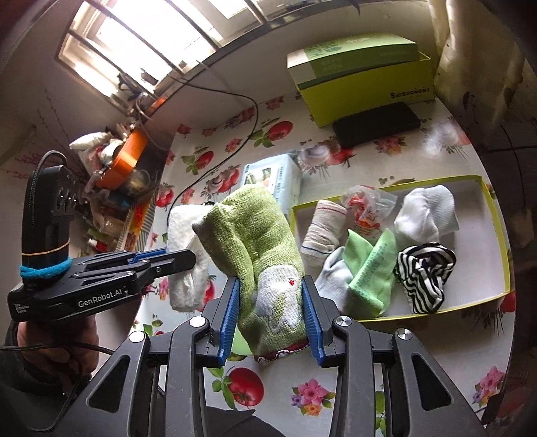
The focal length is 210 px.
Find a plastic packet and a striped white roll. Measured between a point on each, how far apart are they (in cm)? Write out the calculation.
Plastic packet: at (366, 208), depth ≈ 22.5 cm
Striped white roll: at (320, 231), depth ≈ 24.1 cm
Difference in the image plane ≈ 6.1 cm
Depth difference = 24.1 - 22.5 = 1.6 cm
Distance = √(difference in the image plane² + depth difference²) = √(6.1² + 1.6²) = 6.3 cm
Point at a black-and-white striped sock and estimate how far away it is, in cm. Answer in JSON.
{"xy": [425, 275], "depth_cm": 15.4}
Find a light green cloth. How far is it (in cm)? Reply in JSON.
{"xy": [368, 269], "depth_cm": 19.5}
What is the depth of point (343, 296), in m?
0.193
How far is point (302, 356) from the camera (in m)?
0.230
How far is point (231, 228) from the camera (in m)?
0.124
